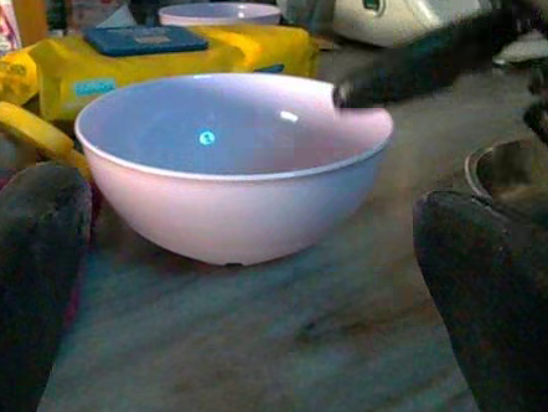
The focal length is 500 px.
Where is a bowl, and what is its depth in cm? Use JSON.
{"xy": [234, 161], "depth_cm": 28.3}
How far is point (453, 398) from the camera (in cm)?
16.4
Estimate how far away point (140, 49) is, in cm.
37.7
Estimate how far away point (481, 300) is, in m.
0.078
